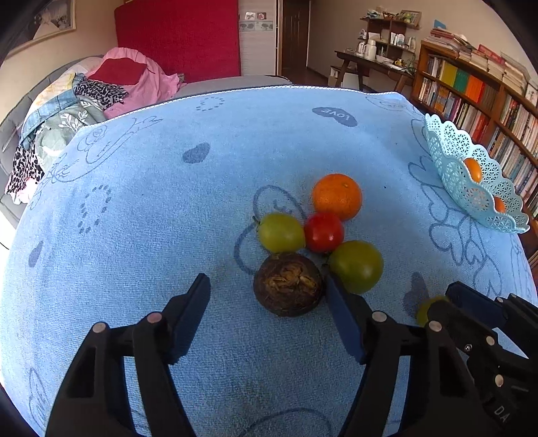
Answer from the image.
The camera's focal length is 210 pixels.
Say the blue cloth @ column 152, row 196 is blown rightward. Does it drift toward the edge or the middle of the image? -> the middle
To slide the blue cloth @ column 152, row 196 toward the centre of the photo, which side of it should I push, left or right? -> left
